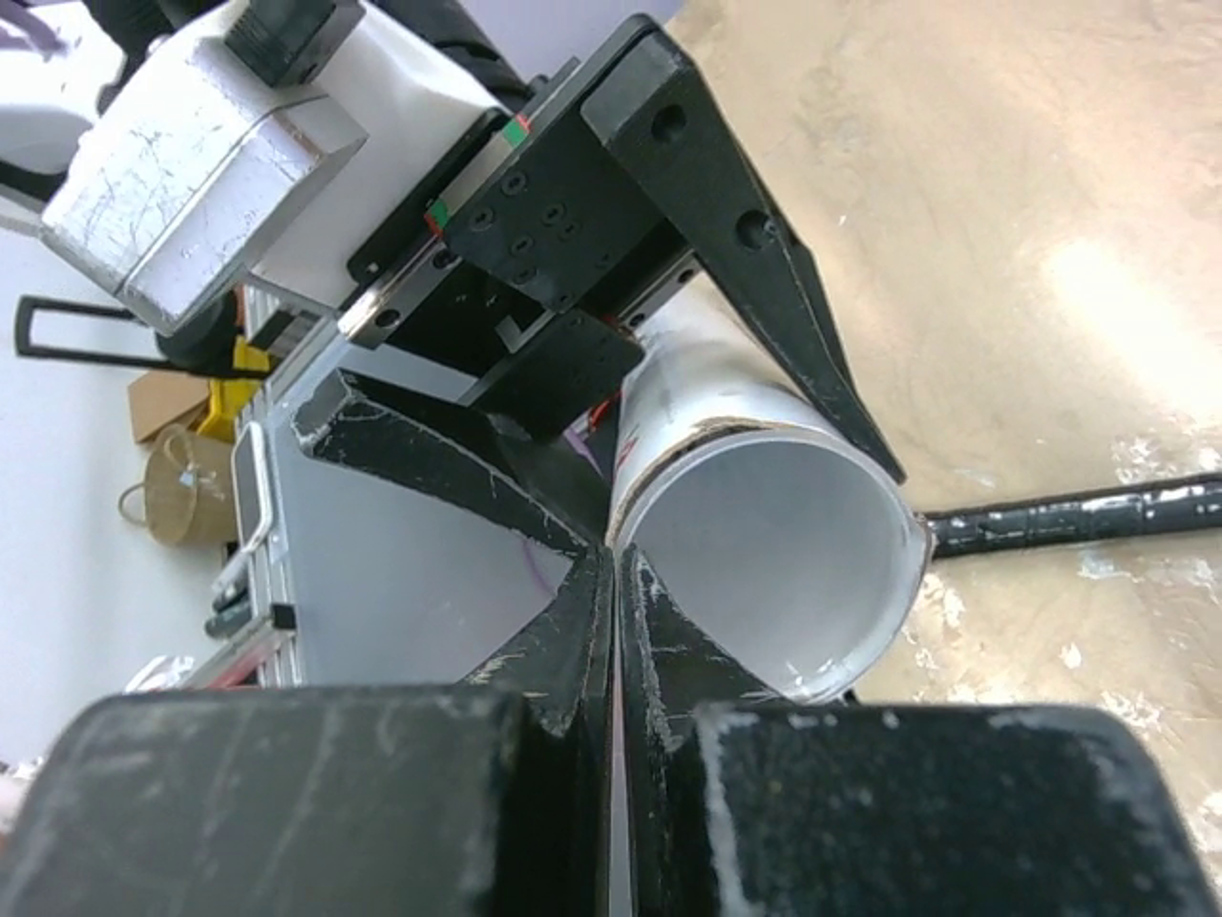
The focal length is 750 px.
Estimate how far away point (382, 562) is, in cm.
71.0
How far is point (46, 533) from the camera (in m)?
2.083
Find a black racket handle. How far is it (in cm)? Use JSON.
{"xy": [1070, 512], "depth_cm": 35.2}
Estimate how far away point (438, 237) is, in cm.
16.5
